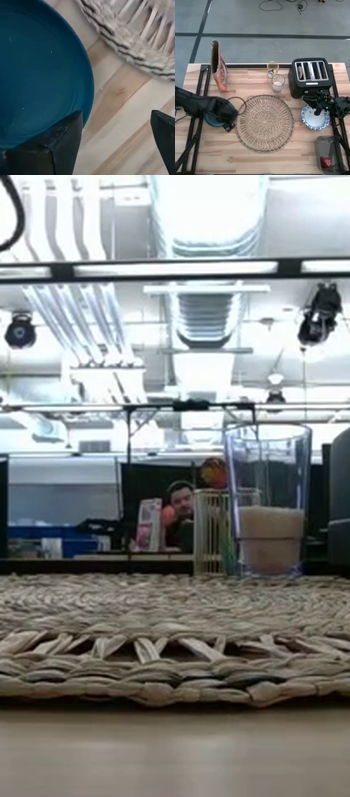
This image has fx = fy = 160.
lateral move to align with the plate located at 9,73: Left 4.7 in.
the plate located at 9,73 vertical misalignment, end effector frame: Up 0.4 in.
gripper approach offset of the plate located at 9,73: 3.1 in.
